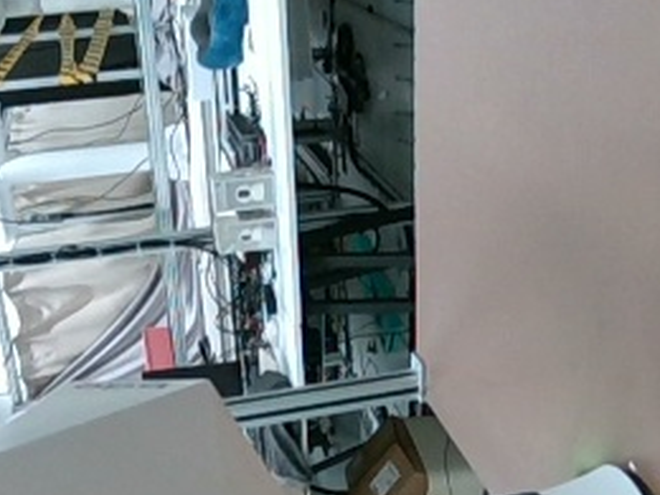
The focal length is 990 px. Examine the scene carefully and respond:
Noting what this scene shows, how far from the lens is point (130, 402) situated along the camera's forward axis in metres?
0.192

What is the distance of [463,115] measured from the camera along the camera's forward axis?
132.8cm

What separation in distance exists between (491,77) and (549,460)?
0.473 metres

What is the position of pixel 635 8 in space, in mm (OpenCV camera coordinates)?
(268, -209, 876)

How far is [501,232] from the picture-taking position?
1241 mm

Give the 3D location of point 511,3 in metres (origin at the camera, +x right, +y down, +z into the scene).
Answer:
(0.207, -0.277, 1.140)

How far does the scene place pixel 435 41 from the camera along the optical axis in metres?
1.410

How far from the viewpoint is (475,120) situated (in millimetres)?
1288

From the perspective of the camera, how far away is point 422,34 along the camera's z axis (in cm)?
145.6

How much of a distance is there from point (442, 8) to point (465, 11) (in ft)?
0.292

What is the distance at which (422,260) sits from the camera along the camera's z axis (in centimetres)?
157.8

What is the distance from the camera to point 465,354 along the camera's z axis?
1.423 metres

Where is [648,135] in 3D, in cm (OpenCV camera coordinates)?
(28.2, -9.8, 87.9)

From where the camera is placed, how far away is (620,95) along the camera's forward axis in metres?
0.922
